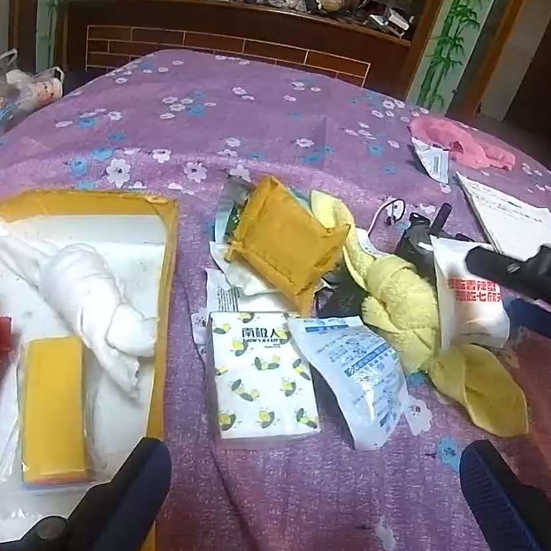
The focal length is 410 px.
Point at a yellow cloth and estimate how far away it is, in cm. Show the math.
Pixel: (278, 238)
Edges: (263, 277), (308, 211)
Apparent size = sqrt((308 - 263)^2 + (277 - 211)^2) = 80 px
Actual size ≈ 5.1 cm
Depth = focal length * actual size / apparent size = 410 * 5.1 / 80 = 26.1 cm
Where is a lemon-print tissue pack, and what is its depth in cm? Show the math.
Pixel: (263, 387)
Edges: (211, 381), (310, 376)
Apparent size = sqrt((310 - 211)^2 + (381 - 376)^2) = 99 px
Actual size ≈ 5.4 cm
Depth = focal length * actual size / apparent size = 410 * 5.4 / 99 = 22.4 cm
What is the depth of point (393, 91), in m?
1.203
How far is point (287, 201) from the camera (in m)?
0.259
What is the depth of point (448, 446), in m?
0.247
